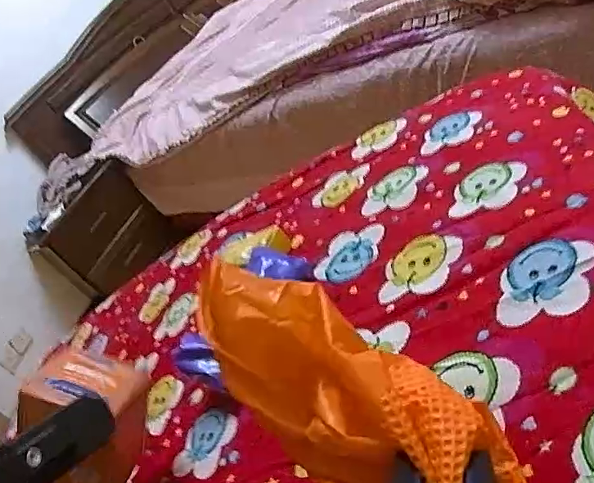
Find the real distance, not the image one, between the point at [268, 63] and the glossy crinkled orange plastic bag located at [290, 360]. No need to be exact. ~1.2m
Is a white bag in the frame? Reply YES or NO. NO
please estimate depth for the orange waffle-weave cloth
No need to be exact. ~0.1m
